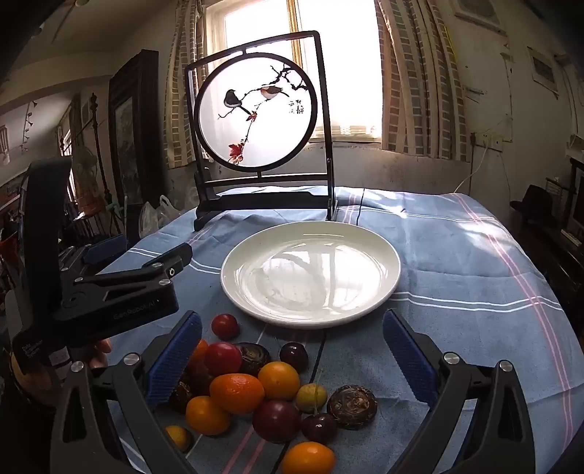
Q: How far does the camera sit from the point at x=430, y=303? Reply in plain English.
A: The camera is separated from the point at x=430, y=303 by 9.9 inches.
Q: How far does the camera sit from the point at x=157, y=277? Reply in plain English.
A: The camera is separated from the point at x=157, y=277 by 4.9 inches.
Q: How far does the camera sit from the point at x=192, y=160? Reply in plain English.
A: The camera is separated from the point at x=192, y=160 by 42.9 inches.
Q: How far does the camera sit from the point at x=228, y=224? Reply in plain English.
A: The camera is separated from the point at x=228, y=224 by 20.7 inches.
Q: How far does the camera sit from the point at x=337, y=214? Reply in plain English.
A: The camera is separated from the point at x=337, y=214 by 21.2 inches.
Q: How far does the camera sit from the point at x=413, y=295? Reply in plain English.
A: The camera is separated from the point at x=413, y=295 by 10.6 inches.
